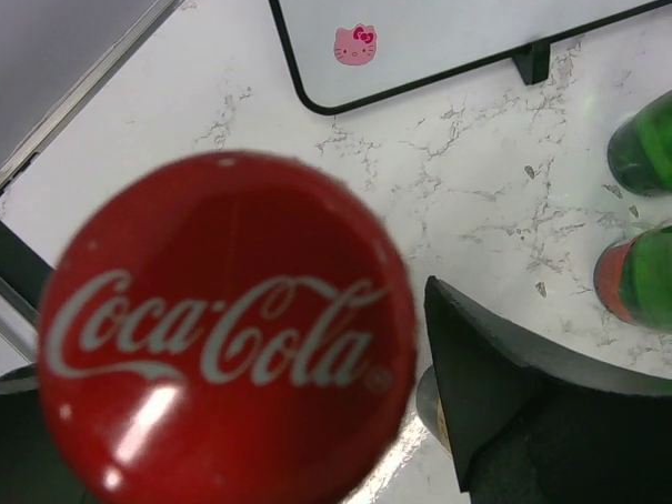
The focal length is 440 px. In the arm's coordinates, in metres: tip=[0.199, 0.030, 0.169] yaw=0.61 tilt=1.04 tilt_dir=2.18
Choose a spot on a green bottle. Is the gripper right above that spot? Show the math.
Green bottle: pixel (641, 145)
Going straight down, the gripper lands at: (319, 302)
Error right in the image ≈ 0.210 m
Error up in the image ≈ 0.100 m
Image right, in the arm's axes = (cos(yaw), sin(yaw)) = (cos(0.61), sin(0.61)) = (0.820, 0.573)
Image up, in the arm's axes = (-sin(yaw), cos(yaw)) = (-0.573, 0.820)
Move = error right × image right + error up × image up = 0.210 × (0.820, 0.573) + 0.100 × (-0.573, 0.820) = (0.115, 0.202) m
New position = tip + move = (0.199, 0.030) + (0.115, 0.202) = (0.314, 0.232) m
Length of the move = √(0.115² + 0.202²) = 0.232 m
Lined up (within 0.02 m)? 0.232 ≥ 0.02, so no
